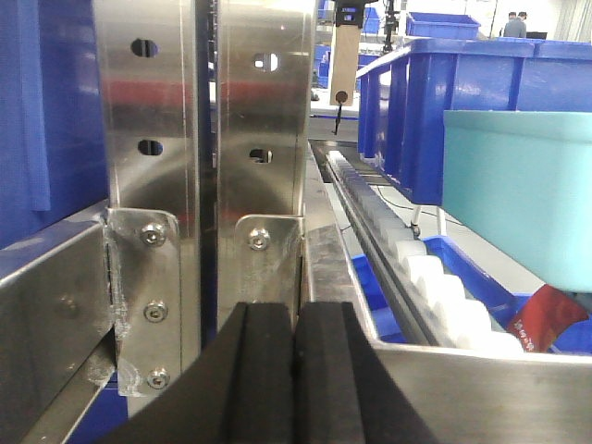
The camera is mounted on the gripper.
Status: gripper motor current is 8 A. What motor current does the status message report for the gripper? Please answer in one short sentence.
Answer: The reported gripper motor current is 8 A.
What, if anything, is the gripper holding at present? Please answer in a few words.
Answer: Nothing visible.
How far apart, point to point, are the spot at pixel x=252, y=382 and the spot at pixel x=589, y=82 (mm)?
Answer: Straight line: 525 millimetres.
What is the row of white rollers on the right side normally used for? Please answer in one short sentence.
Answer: It is normally used to let containers or goods roll smoothly along a track.
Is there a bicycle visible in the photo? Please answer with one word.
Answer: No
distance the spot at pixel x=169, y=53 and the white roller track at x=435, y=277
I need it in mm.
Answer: About 209 millimetres, straight-line.
